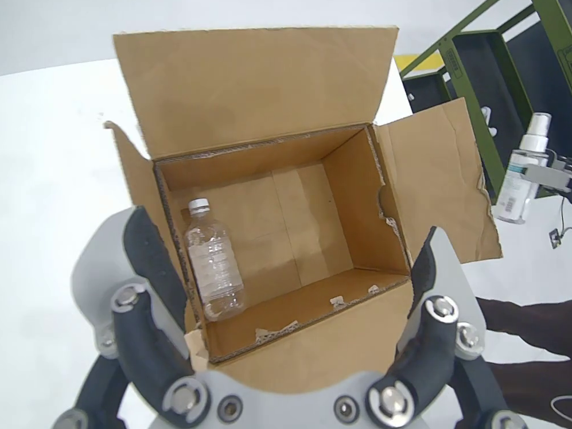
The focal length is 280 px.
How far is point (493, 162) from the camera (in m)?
0.99
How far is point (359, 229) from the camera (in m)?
0.49
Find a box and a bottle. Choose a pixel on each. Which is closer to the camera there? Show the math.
Box: at (259, 121), depth ≈ 32.2 cm
Bottle: at (218, 277), depth ≈ 41.1 cm
Comparison: 32.2 < 41.1
Answer: box
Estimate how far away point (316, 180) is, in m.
0.54
